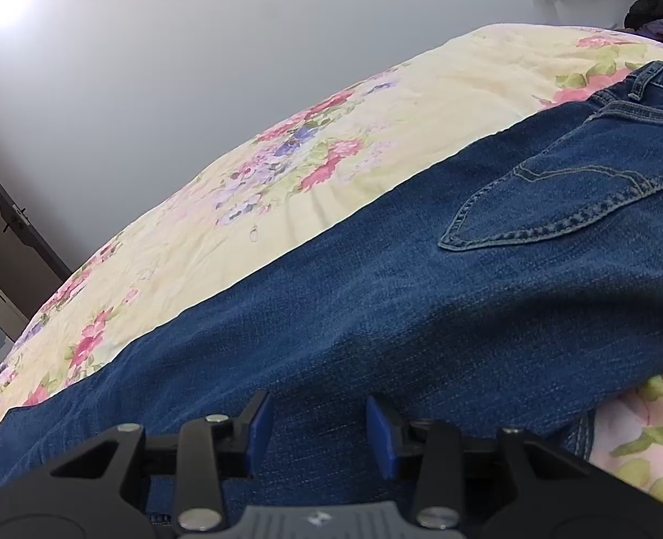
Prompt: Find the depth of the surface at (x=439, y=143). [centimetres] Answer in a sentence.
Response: The depth of the surface at (x=439, y=143) is 37.5 cm.

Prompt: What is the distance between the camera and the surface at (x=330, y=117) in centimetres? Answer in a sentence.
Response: In this image, the depth of the surface at (x=330, y=117) is roughly 71.6 cm.

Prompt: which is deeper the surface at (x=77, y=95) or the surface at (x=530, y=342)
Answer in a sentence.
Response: Of the surface at (x=77, y=95) and the surface at (x=530, y=342), the one with the larger depth is the surface at (x=77, y=95).

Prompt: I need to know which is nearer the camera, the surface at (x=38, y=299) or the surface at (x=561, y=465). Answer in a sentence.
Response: Of the surface at (x=38, y=299) and the surface at (x=561, y=465), the one in front from the camera's view is the surface at (x=561, y=465).

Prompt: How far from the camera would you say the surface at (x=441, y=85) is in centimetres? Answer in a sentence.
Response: From the viewpoint of this photo, the surface at (x=441, y=85) is 53.3 cm away.

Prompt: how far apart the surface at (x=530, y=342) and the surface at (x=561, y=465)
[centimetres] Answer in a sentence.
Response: Going straight from the surface at (x=530, y=342) to the surface at (x=561, y=465) covers 7.1 cm.

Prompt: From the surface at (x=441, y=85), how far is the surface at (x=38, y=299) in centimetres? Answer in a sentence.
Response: The Euclidean distance from the surface at (x=441, y=85) to the surface at (x=38, y=299) measures 269.0 cm.

